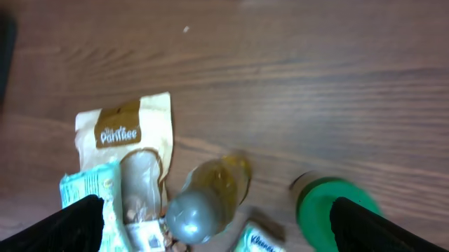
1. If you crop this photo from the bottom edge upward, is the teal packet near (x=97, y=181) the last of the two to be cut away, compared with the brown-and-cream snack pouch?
no
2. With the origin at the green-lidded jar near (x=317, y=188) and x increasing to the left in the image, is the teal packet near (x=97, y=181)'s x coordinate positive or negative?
positive
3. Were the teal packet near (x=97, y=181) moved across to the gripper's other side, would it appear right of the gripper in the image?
yes
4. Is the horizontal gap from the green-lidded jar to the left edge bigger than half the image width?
yes
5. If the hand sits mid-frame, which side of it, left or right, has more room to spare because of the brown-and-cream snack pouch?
right
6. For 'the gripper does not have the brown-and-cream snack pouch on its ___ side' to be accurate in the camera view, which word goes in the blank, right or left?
right
